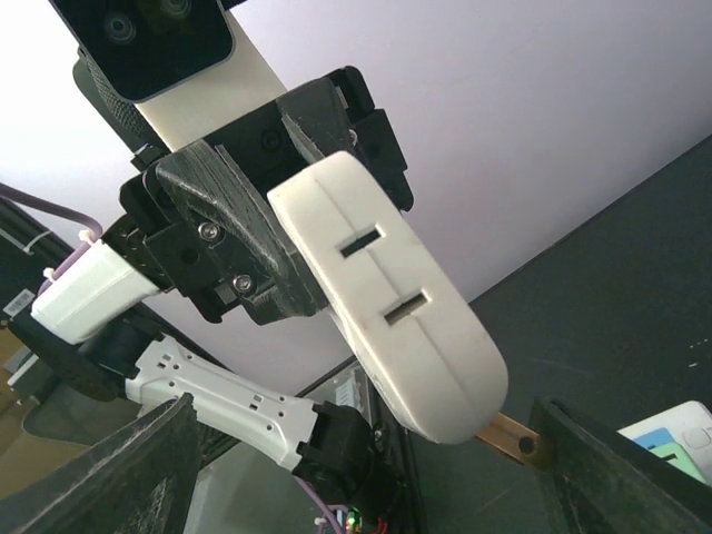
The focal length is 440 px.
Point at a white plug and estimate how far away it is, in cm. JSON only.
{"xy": [384, 300], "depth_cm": 6.5}
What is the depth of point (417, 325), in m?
0.063
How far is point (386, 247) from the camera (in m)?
0.067
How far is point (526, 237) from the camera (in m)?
0.695
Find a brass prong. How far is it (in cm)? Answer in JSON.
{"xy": [514, 436], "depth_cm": 8.4}
